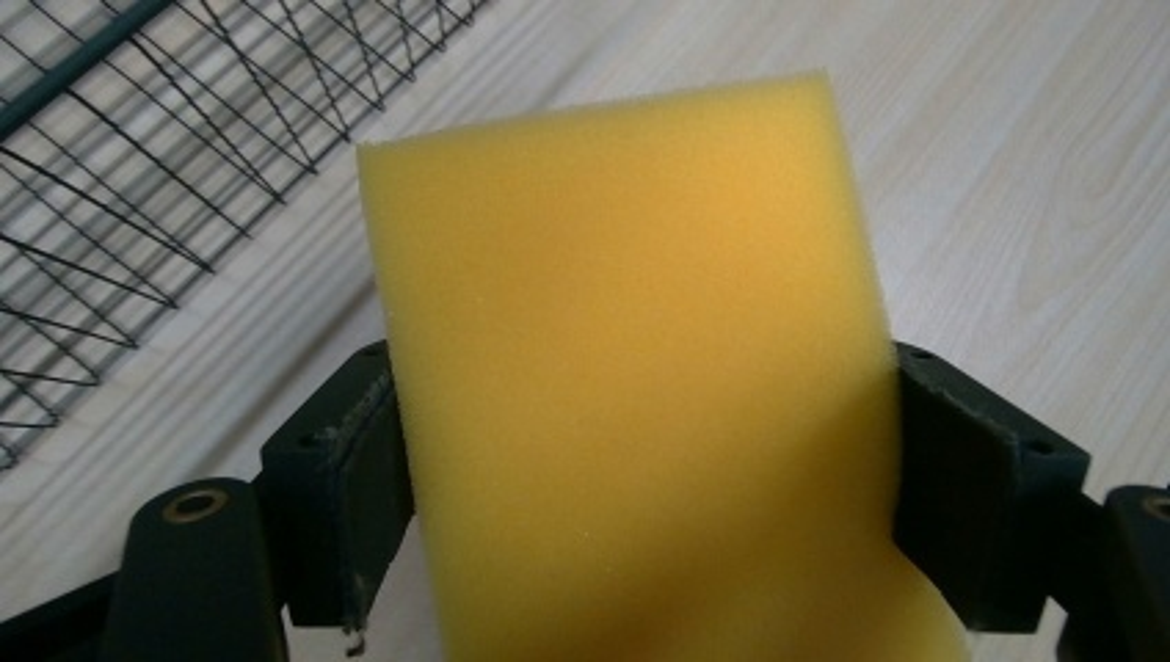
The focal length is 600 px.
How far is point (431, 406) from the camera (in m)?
0.077
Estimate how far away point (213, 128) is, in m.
0.155
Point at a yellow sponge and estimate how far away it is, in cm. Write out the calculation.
Position in the image: (644, 354)
Edges: (410, 447), (891, 361)
Apparent size = √((891 − 410)² + (447 − 361)²) = 489 px
Real size ≈ 6.7 cm
Distance = focal length × real size / apparent size = 600 × 6.7 / 489 = 8.2 cm
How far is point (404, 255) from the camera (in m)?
0.077
